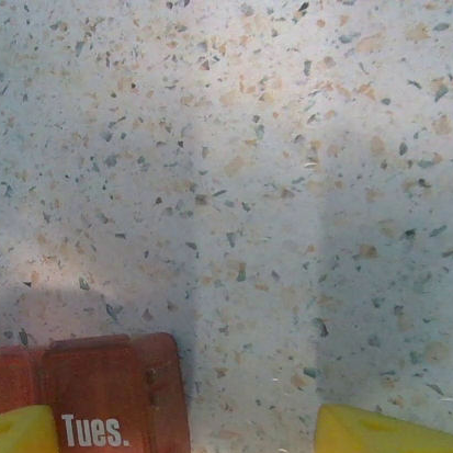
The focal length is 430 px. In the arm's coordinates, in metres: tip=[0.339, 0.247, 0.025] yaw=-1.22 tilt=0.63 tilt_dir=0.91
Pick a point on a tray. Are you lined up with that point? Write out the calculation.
Tray: at (106, 422)
Going straight down, the gripper lands at: (204, 411)
Gap right in the picture ≈ -0.015 m
Gap up in the picture ≈ 0.001 m
Picture right, in the arm's axes = (cos(yaw), sin(yaw)) = (cos(-1.22), sin(-1.22)) = (0.344, -0.939)
Picture up, in the arm's axes = (-sin(yaw), cos(yaw)) = (0.939, 0.344)
Move = gap right × picture right + gap up × picture up = -0.015 × (0.344, -0.939) + 0.001 × (0.939, 0.344) = (-0.004, 0.014) m
Target = tip + move = (0.339, 0.247) + (-0.004, 0.014) = (0.335, 0.261) m
Length of the move = √((-0.004)² + 0.014²) = 0.015 m
Lined up (within 0.02 m)? 0.015 < 0.02, so yes
